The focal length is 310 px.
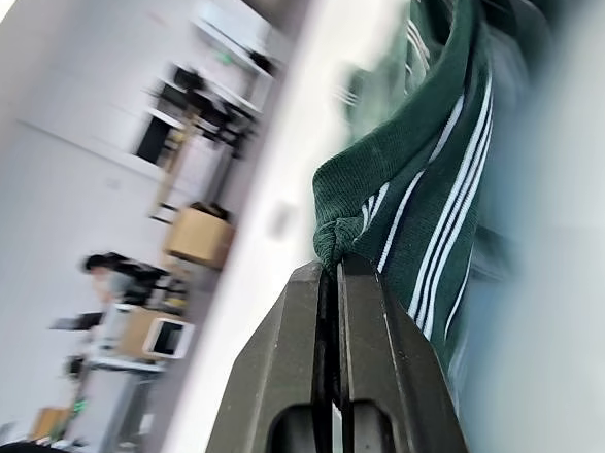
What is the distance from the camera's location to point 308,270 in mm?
83

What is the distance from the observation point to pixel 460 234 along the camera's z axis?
0.425ft

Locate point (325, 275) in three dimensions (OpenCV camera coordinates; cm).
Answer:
(0.6, 1.3, 8.1)

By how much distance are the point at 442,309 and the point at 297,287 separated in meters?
0.089

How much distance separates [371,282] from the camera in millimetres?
70

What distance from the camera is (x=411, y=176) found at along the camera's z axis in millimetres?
116

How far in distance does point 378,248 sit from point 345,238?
0.026 meters

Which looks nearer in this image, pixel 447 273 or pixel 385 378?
pixel 385 378

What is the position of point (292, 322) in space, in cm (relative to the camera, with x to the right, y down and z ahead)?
(-0.2, 2.0, 6.4)

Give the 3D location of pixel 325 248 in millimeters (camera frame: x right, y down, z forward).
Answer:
(6, 6, 87)

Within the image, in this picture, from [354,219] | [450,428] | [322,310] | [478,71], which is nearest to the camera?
[450,428]

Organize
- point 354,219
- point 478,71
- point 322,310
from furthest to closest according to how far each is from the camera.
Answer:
1. point 478,71
2. point 354,219
3. point 322,310

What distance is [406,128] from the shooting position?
116 mm

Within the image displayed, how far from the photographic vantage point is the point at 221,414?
0.171ft

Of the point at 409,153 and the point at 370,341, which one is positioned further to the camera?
the point at 409,153

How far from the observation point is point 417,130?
0.119m

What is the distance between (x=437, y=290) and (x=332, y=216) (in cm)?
6.7

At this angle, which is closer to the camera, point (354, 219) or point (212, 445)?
point (212, 445)

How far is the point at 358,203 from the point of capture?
0.100 meters

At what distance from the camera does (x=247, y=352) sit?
0.196 feet

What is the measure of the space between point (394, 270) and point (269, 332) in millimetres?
65

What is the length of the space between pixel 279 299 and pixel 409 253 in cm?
6.6
